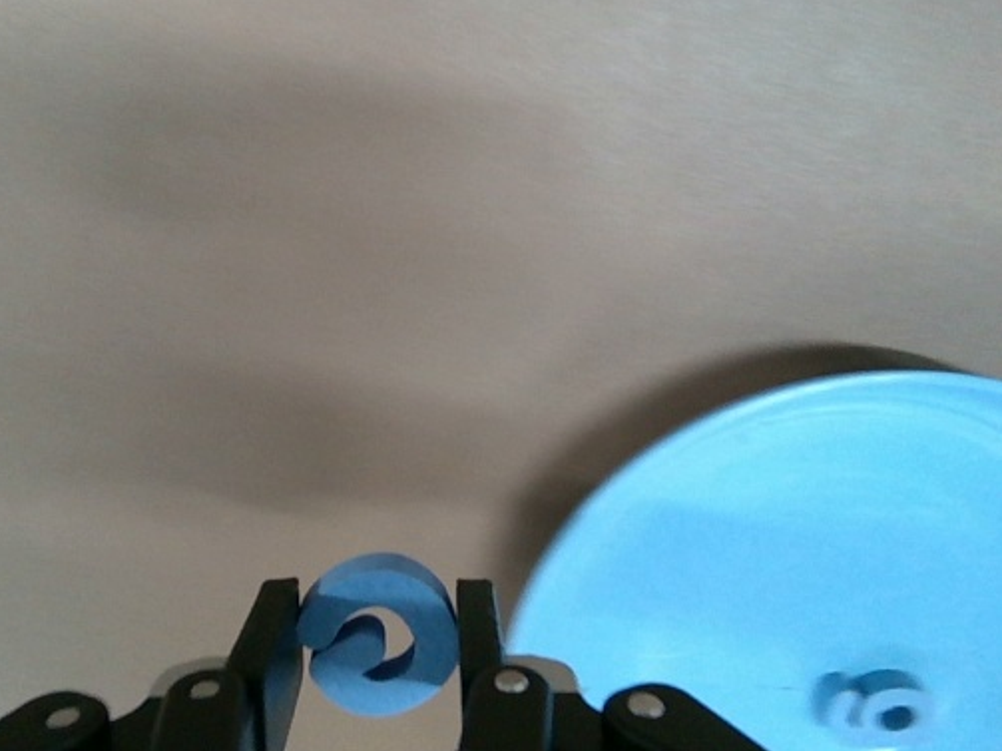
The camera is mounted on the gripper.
Do you know how wide the round blue letter is? Measure in cm. Roughly is fine.
Answer:
3cm
How far is the round blue letter at (369, 638) to the blue plate at (821, 540)? Measure in cm. Roughly is fine.
Answer:
15cm
